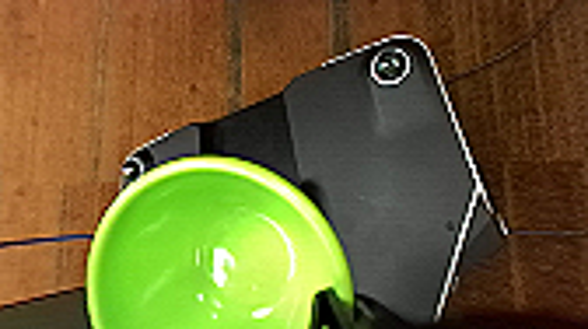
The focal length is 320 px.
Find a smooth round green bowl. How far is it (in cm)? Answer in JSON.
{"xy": [218, 253], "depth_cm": 16.2}
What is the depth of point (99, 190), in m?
1.046
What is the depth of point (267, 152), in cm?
55.8
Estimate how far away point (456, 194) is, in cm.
38.8
